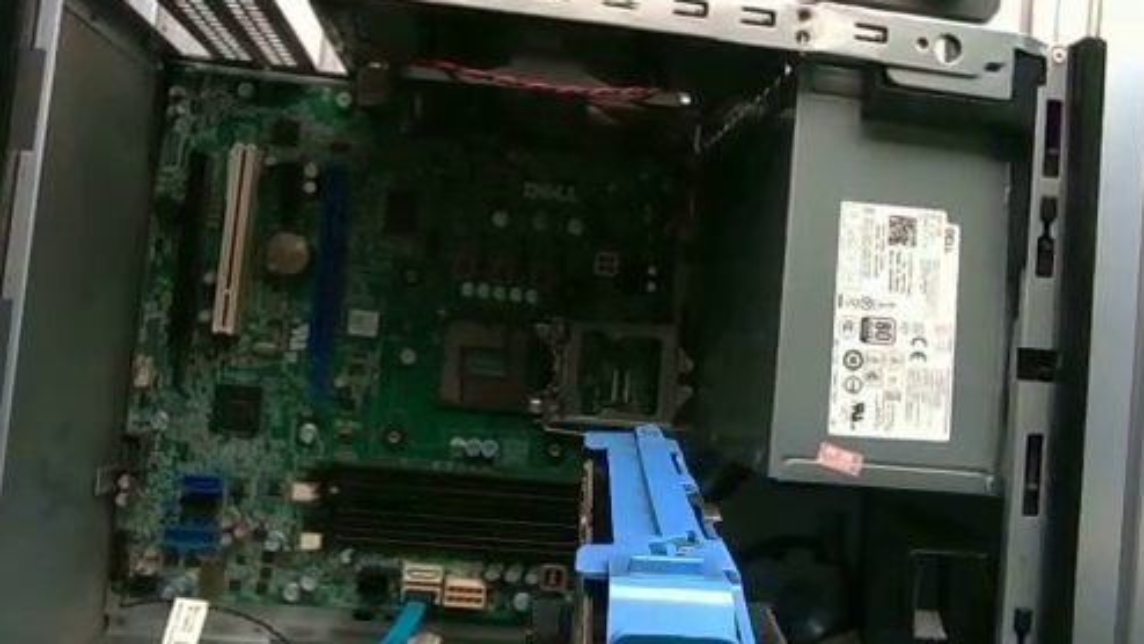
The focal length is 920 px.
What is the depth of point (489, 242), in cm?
42.9
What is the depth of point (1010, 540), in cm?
29.4
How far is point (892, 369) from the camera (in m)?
0.303
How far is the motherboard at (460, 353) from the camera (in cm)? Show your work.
Physical size: about 24.7 cm
Opposite edges: (140, 321), (686, 376)
Apparent size = sqrt((686 - 140)^2 + (376 - 321)^2) = 549 px
Distance = focal length * physical size / apparent size = 920 * 24.7 / 549 = 41.4 cm
